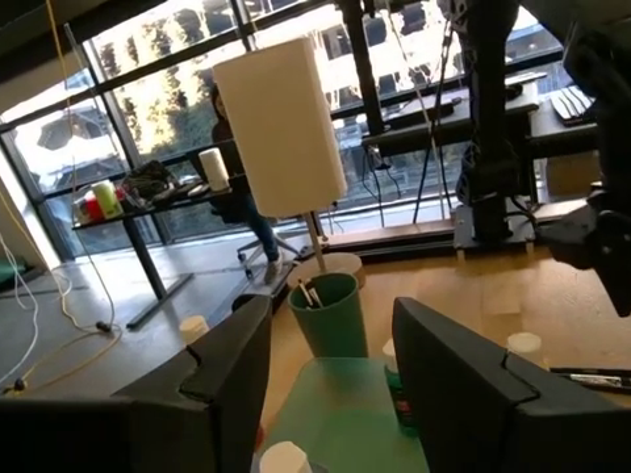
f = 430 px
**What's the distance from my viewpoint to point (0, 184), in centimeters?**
421

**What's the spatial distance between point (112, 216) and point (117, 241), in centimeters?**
209

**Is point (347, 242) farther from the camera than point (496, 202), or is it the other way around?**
point (347, 242)

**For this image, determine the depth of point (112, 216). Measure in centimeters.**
239

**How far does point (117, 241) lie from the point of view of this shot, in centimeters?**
429

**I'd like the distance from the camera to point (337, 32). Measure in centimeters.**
309

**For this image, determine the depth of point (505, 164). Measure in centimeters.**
67

